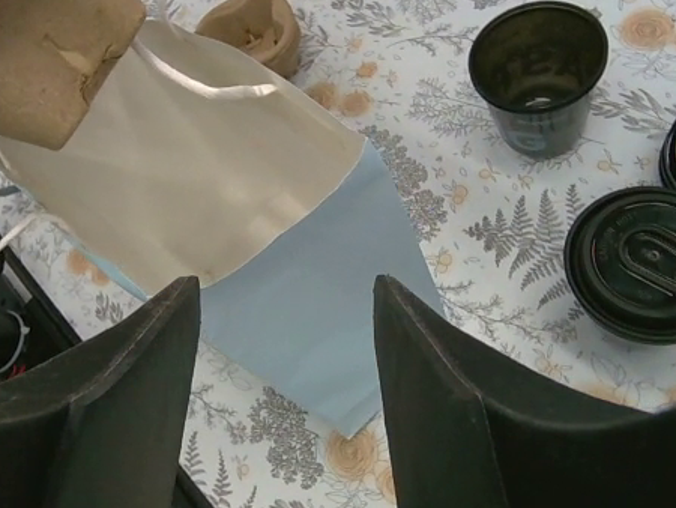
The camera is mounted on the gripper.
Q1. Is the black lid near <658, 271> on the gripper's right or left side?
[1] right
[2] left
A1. 1

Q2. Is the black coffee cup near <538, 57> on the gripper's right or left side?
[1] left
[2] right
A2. 2

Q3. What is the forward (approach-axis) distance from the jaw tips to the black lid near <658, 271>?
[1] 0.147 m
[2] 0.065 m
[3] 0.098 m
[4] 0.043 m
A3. 3

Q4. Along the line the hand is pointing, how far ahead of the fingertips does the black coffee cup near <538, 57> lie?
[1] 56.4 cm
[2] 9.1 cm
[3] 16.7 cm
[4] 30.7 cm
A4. 4

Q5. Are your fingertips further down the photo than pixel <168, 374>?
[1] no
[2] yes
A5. 1

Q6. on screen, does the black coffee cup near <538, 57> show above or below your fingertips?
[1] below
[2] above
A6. 2

